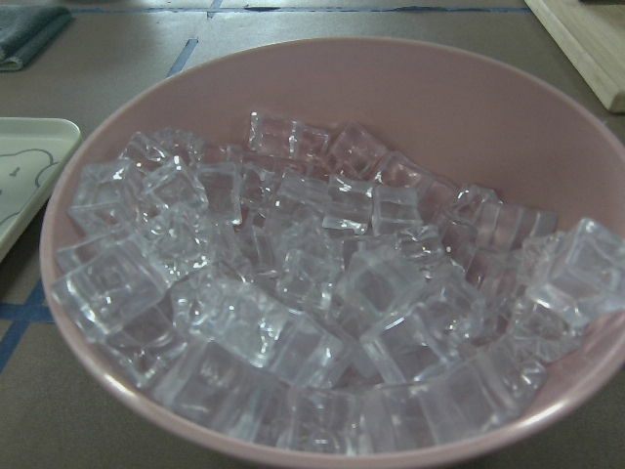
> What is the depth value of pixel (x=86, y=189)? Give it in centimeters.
16.2
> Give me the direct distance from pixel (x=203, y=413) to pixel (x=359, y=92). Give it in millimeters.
180
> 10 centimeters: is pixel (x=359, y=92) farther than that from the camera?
yes
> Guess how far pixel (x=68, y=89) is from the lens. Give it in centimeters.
39.9
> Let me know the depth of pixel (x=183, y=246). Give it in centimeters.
15.8
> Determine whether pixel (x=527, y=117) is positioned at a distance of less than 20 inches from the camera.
yes
